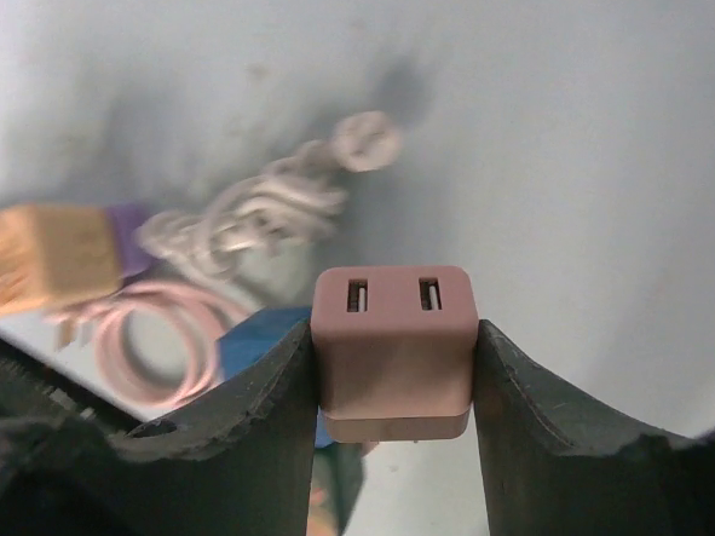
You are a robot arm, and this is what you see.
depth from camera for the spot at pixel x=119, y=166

About 37.5 cm.

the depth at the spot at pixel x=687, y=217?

About 28.7 cm.

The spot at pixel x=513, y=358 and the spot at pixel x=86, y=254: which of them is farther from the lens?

The spot at pixel x=86, y=254.

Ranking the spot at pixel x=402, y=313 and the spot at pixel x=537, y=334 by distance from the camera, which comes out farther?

The spot at pixel x=537, y=334.

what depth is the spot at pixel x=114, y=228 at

About 34.9 cm.

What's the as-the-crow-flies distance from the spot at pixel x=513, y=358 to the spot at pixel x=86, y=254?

About 29.2 cm.

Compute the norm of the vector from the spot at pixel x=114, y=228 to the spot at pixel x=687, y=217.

About 35.4 cm.

